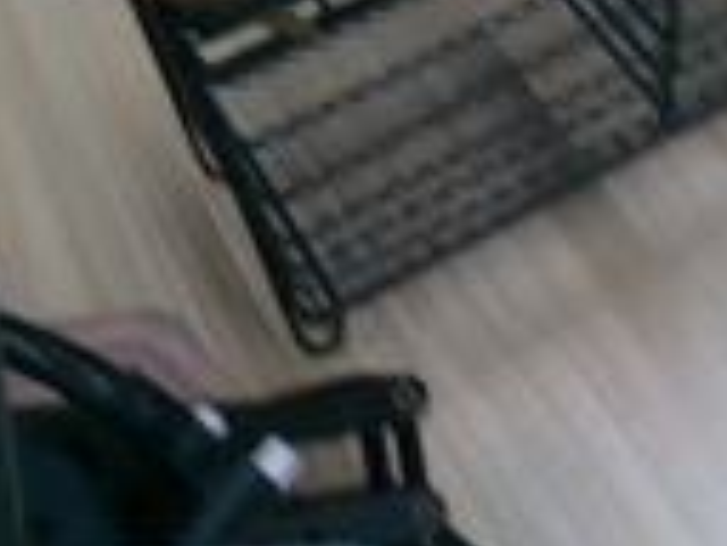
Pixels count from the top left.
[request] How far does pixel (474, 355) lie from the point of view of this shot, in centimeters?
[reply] approx. 30.2 cm
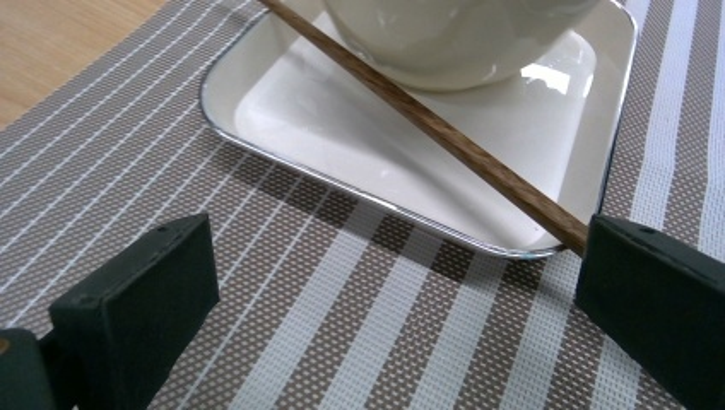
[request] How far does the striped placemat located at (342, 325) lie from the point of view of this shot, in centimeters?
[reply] approx. 11.7 cm
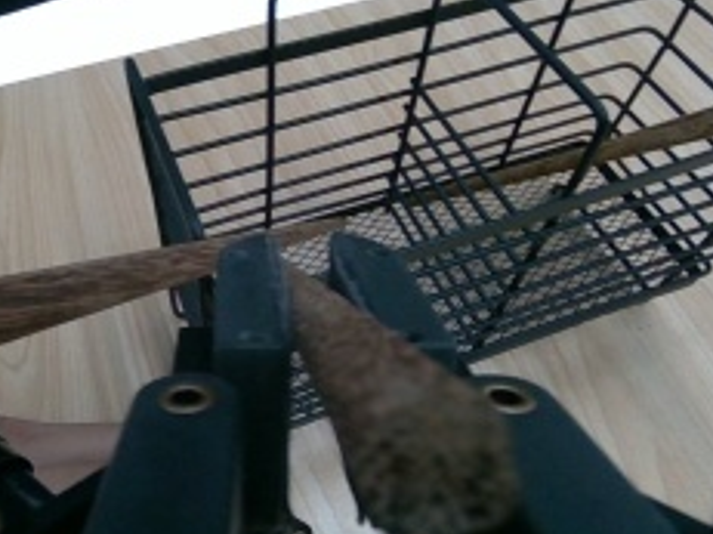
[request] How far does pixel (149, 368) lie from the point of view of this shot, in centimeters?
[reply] approx. 27.8 cm
